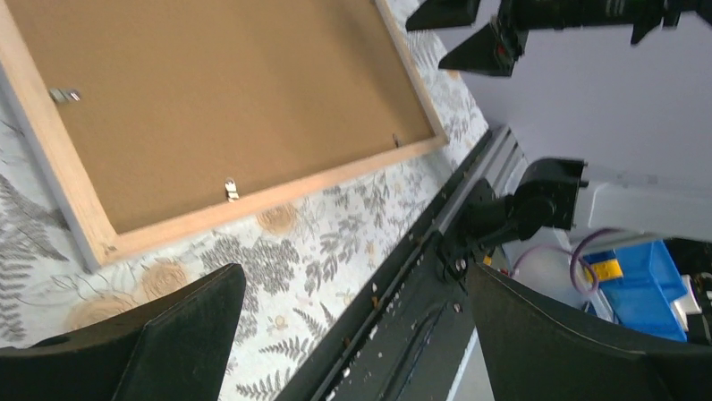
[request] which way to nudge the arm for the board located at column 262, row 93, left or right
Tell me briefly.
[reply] The board? left.
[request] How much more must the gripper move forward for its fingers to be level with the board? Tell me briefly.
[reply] 9.2 inches ahead.
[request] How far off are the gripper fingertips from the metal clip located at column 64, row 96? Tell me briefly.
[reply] 9.1 inches.
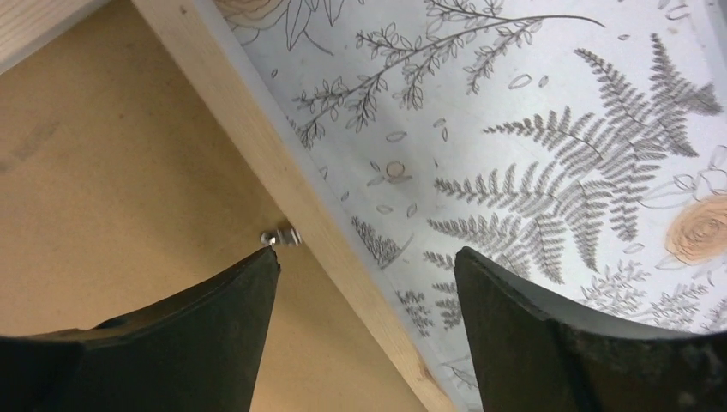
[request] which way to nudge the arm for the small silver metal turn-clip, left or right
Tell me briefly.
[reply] The small silver metal turn-clip? left.
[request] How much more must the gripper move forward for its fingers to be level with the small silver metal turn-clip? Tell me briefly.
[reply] 0.4 inches ahead.
